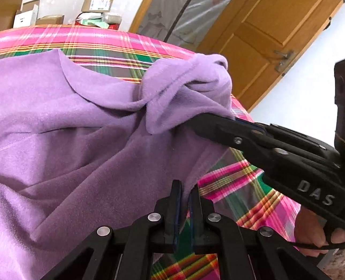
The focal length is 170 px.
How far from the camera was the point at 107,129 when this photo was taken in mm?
172

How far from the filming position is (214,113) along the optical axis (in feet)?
0.389

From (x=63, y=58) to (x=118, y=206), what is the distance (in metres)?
0.230

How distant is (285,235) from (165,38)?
176.9cm

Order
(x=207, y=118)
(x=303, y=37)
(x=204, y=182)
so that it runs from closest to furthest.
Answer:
1. (x=207, y=118)
2. (x=204, y=182)
3. (x=303, y=37)

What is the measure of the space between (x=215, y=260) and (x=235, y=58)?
4.502 ft

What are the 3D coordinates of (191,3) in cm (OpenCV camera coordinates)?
(14.4, -130.8, 117.8)

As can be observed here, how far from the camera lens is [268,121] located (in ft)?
3.804

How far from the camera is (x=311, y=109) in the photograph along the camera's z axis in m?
0.836

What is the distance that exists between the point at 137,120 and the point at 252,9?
1.521m

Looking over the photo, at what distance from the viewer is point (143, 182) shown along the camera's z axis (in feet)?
0.522

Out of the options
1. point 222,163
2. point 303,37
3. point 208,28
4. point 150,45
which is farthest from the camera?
point 208,28

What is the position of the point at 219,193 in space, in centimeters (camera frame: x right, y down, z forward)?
(6.1, 7.0, 20.3)

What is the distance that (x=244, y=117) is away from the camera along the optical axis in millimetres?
379

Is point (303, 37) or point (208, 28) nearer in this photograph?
point (303, 37)

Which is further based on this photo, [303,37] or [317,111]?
[317,111]

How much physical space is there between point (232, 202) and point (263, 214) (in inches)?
2.62

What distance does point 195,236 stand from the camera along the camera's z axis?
0.069m

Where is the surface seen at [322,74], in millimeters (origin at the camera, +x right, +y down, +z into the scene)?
(1035, -474, 725)

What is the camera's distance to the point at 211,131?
0.116 meters

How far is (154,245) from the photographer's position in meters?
0.065

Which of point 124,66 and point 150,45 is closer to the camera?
point 124,66

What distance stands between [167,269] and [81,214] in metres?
0.090
